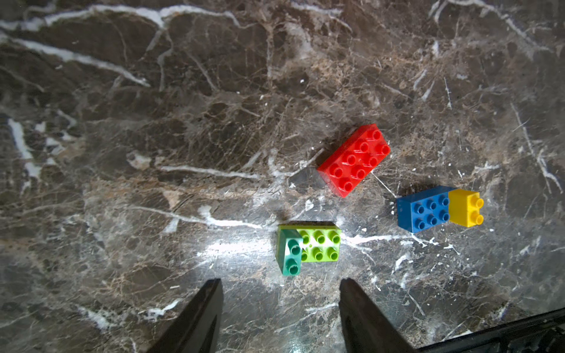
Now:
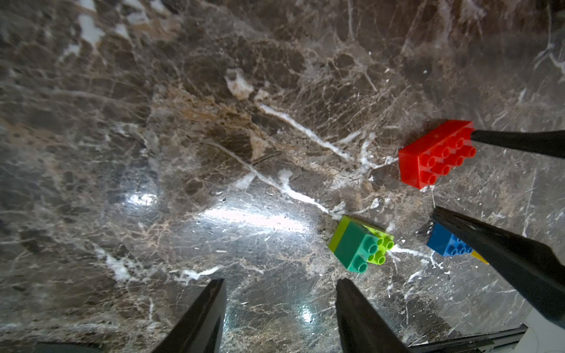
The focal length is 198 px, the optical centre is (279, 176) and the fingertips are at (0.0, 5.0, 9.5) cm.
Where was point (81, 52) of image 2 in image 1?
[31, 184]
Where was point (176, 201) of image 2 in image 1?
[123, 257]
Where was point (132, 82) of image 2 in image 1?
[67, 188]
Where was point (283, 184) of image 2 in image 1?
[206, 217]
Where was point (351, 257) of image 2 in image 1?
[283, 262]
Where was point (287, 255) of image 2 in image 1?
[237, 275]
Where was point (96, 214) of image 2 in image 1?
[71, 283]
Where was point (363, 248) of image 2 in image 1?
[289, 251]
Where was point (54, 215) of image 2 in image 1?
[45, 291]
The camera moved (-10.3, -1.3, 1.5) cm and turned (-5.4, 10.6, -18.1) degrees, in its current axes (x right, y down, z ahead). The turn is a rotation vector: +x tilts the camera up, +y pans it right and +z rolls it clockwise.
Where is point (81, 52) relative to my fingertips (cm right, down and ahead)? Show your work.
Same point in image 1: (31, 184)
Lens distortion: small
With the camera's turn undone = (31, 184) rotated by (5.4, -10.6, 18.1) degrees = (-83, 53)
Parallax in x = -83 - 81 = -164 px
Pixels from centre = -83 - 279 = -362 px
Depth = (focal length * move right - pixels from centre * move ahead) / parallax = (198 * (-10.3) - (-362) * 1.5) / (-164) = (-2039.4 - (-543)) / (-164) = -1496.4 / (-164) = 9.1 cm
Right of the camera ~ -9.1 cm
Down from the camera ~ -5.4 cm
From the fingertips = (right, down, depth) - fingertips = (-9.1, -5.4, 9.1) - (0.0, 5.0, 9.5) = (-9.1, -10.4, -0.4) cm
Would the fingertips close on that exact spot? no
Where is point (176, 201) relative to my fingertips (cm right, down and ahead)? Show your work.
Same point in image 1: (123, 257)
Lens distortion: small
With the camera's turn undone = (123, 257) rotated by (5.4, -10.6, 18.1) degrees = (39, 183)
Parallax in x = 39 - 176 = -137 px
Pixels from centre = 39 - 279 = -240 px
Depth = (focal length * move right - pixels from centre * move ahead) / parallax = (198 * (-10.3) - (-240) * 1.5) / (-137) = (-2039.4 - (-360)) / (-137) = -1679.4 / (-137) = 12.3 cm
Right of the camera = (x - centre x) * depth / focal length = (176 - 279) * 12.3 / 198 = -6.4 cm
Down from the camera = (y - centre y) * depth / focal length = (201 - 176) * 12.3 / 198 = 1.6 cm
From the fingertips = (right, down, depth) - fingertips = (-6.4, 1.6, 12.3) - (0.0, 5.0, 9.5) = (-6.4, -3.4, 2.8) cm
Would the fingertips close on that exact spot? no
